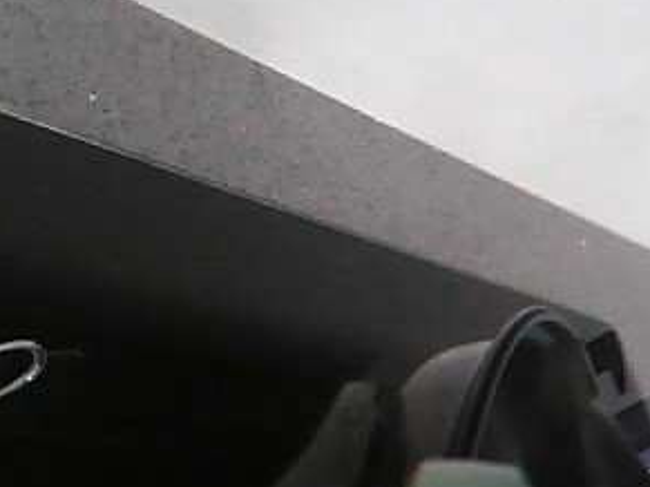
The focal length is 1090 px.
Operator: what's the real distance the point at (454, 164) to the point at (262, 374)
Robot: 29.0cm
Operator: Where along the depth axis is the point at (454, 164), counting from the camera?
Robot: 71.2cm
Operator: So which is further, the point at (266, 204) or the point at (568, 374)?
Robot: the point at (266, 204)
